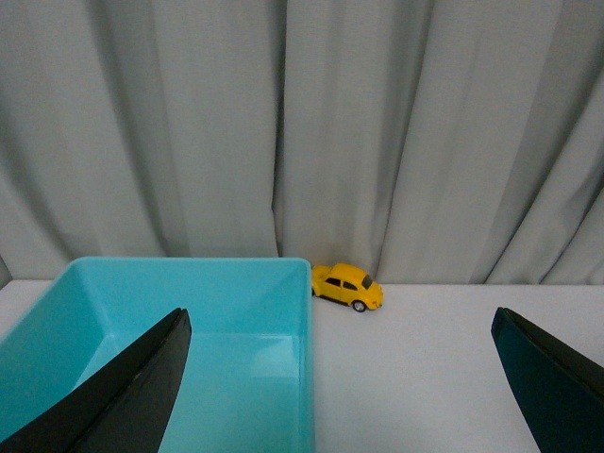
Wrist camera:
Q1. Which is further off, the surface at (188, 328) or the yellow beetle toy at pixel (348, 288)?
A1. The yellow beetle toy at pixel (348, 288)

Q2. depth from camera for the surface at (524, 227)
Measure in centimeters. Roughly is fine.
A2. 46 cm

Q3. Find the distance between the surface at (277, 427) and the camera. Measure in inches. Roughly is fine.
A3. 13 in

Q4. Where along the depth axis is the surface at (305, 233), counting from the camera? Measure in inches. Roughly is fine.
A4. 18 in

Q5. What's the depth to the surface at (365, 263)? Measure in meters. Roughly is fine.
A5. 0.50 m

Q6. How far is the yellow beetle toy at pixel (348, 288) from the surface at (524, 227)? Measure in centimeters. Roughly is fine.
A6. 23 cm

